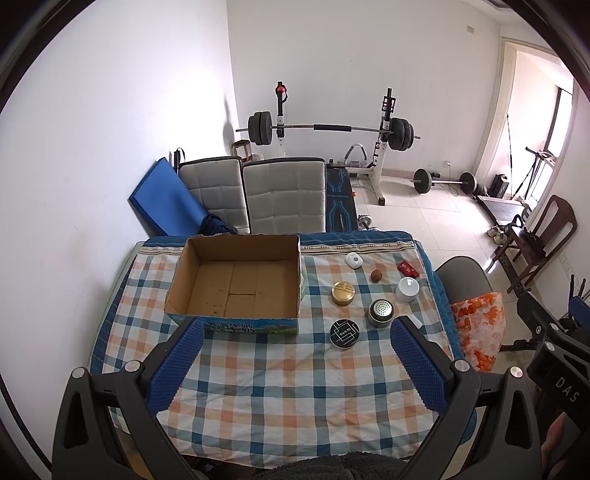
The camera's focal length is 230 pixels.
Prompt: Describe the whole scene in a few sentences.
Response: A table with a checked cloth holds an open cardboard box and several small items, including round tins and a red packet. Behind it are grey padded panels and a barbell on a rack against a white wall. To the right are another barbell on the tiled floor, a dark wooden chair and an orange patterned cushion, while black gripper parts with blue pads reach in from the bottom.

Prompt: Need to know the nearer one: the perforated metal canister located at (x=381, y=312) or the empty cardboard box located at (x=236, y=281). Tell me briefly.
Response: Pretty sure it's the perforated metal canister.

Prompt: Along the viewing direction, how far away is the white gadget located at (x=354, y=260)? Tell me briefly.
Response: About 0.670 metres.

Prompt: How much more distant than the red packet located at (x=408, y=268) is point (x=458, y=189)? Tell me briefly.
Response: Depth difference is 1.649 metres.

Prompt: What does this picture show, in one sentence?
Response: It shows a gripper's view of a cloth-covered table with an open cardboard box and small objects, in a white room with weightlifting equipment.

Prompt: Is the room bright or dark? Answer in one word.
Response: Bright

